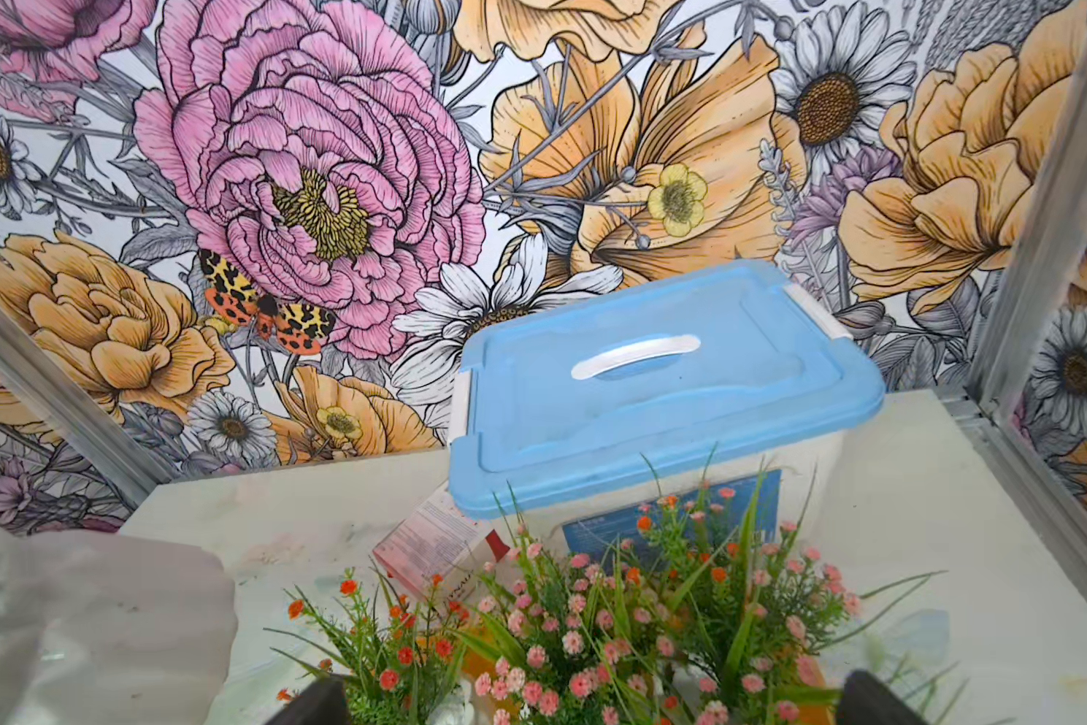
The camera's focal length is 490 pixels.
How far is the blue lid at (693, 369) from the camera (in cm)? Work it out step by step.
Real span ≈ 31.8 cm
Edges: (454, 433), (845, 330)
Span in the image = √((845 - 454)² + (433 - 330)²) = 404 px
Depth = focal length · real span / span in the image = 490 · 31.8 / 404 = 38.6 cm
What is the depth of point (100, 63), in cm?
46.2
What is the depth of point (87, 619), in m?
0.183
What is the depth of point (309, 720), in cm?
8.2
